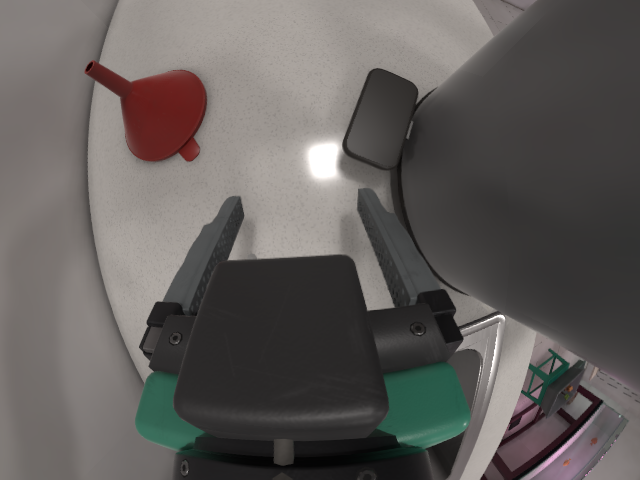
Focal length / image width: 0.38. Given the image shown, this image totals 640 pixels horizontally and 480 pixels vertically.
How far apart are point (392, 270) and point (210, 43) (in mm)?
315

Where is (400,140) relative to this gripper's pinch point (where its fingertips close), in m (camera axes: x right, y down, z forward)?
(0.081, -0.057, 0.017)

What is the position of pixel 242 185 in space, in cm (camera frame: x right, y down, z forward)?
(-7.6, -5.3, 22.4)

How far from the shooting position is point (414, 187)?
7.04 inches

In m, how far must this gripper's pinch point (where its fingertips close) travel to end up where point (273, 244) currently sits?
0.08

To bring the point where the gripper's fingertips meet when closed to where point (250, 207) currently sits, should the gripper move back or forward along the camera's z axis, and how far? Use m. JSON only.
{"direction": "forward", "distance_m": 0.061}

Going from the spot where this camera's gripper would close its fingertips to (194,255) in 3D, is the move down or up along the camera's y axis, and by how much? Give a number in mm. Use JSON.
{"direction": "down", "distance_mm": 34}

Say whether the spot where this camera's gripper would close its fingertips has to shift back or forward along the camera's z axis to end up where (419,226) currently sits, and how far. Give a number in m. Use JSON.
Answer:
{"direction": "forward", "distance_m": 0.023}

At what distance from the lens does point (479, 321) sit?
25.0 centimetres

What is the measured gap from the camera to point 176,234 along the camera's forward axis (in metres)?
0.23

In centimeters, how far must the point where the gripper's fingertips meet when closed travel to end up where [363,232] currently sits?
9.1

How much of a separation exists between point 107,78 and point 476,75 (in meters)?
0.26

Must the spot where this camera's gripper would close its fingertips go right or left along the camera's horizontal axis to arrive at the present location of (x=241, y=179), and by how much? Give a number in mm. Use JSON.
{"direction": "left", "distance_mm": 63}

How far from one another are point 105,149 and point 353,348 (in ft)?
1.17

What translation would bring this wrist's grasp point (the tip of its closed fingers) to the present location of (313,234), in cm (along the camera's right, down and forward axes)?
(0.8, 2.1, 6.6)

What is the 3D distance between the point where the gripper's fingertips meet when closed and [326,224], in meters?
0.07

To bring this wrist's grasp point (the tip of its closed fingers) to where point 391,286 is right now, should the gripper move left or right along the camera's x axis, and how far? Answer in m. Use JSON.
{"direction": "right", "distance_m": 0.046}

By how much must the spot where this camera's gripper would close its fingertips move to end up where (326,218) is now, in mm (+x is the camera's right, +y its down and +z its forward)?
(20, 6, 65)

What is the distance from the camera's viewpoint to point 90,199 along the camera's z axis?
215mm

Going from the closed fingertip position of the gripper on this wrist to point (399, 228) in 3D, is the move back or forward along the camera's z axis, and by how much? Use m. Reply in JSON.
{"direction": "back", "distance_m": 0.048}
